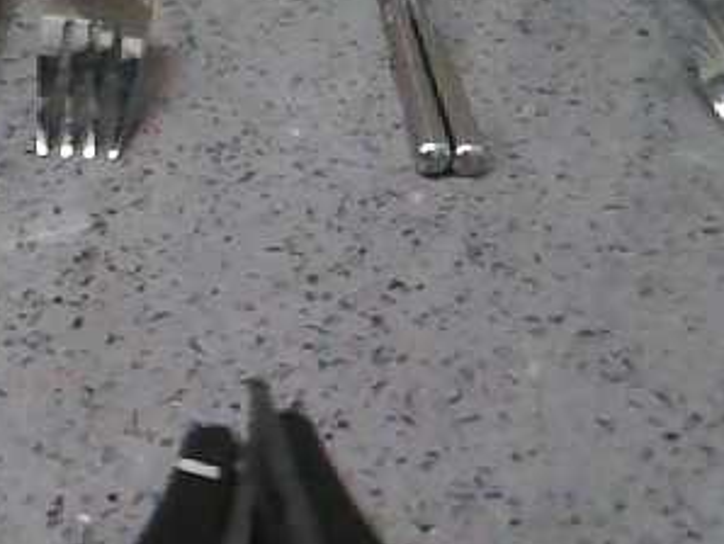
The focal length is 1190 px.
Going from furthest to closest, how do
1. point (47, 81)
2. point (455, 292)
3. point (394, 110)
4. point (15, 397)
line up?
point (394, 110)
point (47, 81)
point (455, 292)
point (15, 397)

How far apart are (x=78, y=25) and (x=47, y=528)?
12.2cm

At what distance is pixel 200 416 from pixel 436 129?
0.091 meters

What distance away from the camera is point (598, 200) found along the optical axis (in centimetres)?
24.4

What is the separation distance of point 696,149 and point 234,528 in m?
0.194

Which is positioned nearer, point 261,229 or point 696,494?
point 696,494

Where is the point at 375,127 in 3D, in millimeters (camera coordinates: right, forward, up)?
(3, 256, 31)

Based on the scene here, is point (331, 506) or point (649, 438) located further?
point (649, 438)

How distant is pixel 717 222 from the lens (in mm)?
242

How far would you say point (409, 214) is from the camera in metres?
0.233

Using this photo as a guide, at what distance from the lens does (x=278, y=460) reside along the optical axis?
0.341 feet

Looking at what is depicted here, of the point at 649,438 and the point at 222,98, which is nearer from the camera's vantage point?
the point at 649,438

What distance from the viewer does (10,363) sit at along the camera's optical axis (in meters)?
0.189

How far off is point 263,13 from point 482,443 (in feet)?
0.469

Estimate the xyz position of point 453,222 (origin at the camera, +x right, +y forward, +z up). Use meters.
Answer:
(0.017, 0.232, 0.010)

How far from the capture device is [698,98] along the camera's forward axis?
0.921 ft

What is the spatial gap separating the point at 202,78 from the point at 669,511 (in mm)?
137

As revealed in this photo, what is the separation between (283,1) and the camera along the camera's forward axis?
0.297 meters

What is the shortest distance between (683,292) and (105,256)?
0.341ft

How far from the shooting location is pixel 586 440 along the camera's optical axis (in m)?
0.192

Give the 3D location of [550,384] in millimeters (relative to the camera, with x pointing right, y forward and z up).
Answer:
(30, 201, -18)

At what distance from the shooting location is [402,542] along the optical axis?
17.2 cm

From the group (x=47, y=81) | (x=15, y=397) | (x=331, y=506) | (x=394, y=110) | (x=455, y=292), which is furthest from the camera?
(x=394, y=110)
